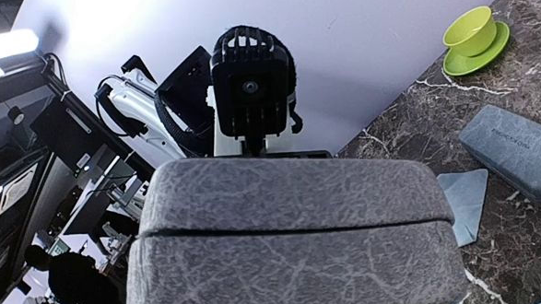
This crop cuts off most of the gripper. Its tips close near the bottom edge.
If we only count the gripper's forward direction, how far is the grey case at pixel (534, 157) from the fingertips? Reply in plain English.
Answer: Measured along the approach axis, the fingertips are short of the grey case at pixel (534, 157) by 14.5 centimetres.
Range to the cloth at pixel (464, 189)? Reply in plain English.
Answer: In camera coordinates, the cloth at pixel (464, 189) has a depth of 33.8 centimetres.
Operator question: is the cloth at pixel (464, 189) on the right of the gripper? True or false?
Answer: True.
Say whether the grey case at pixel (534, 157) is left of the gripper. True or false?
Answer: False.
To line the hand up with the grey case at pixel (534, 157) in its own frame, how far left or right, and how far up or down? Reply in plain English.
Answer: The alignment correction needed for the grey case at pixel (534, 157) in the tool frame is 24.2 centimetres right and 4.0 centimetres down.
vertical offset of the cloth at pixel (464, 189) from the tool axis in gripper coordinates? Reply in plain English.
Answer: The gripper's vertical error to the cloth at pixel (464, 189), expressed in its own frame, is 12.2 centimetres down.
